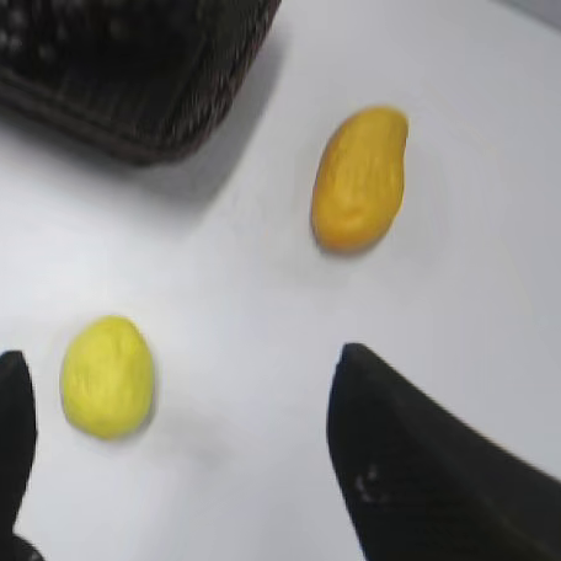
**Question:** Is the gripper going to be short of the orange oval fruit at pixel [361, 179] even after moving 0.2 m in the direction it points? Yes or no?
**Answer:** Yes.

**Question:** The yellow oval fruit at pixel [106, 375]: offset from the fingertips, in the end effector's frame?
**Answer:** It's 4.7 cm left, 14.3 cm down and 22.1 cm forward.

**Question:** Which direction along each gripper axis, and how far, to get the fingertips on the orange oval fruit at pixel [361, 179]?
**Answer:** The TCP reaches the orange oval fruit at pixel [361, 179] after a tool-frame translation of 12.8 cm right, 4.3 cm down and 31.1 cm forward.

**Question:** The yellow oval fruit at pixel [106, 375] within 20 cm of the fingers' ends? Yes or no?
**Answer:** No.

